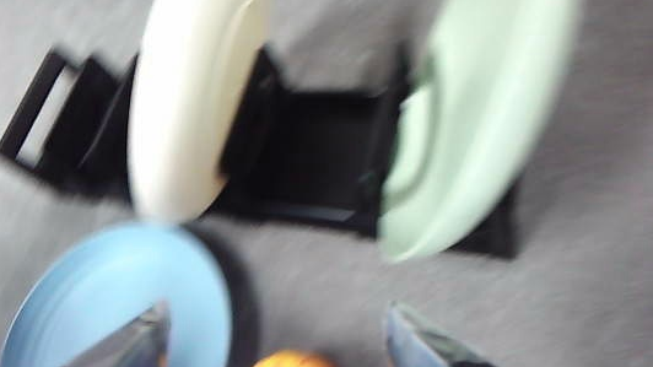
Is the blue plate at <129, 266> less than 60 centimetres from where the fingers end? yes
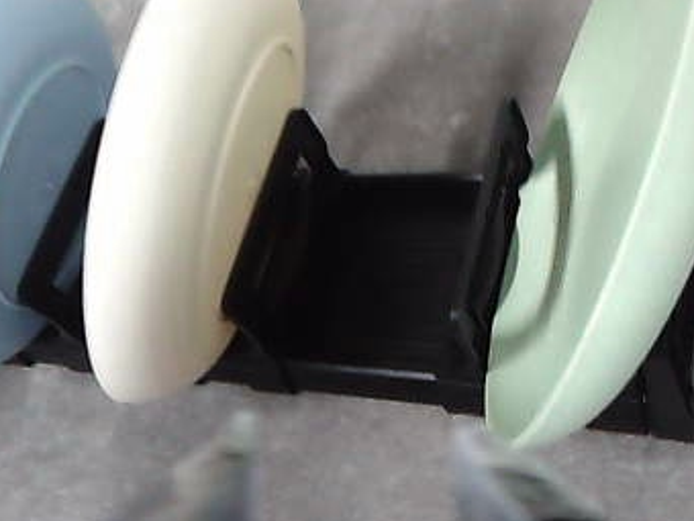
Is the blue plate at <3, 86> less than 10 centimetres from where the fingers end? no
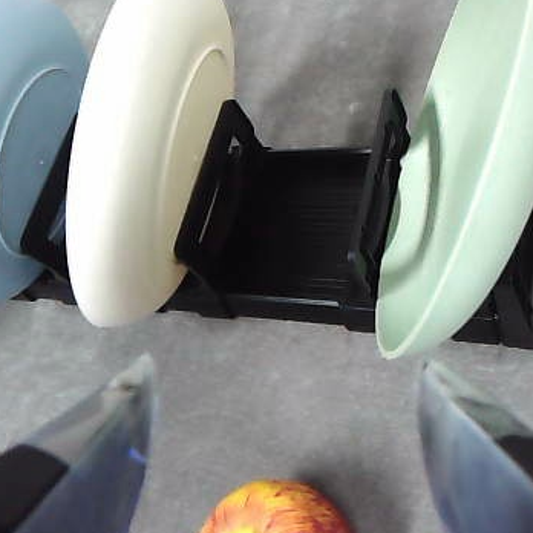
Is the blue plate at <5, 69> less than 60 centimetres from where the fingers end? yes
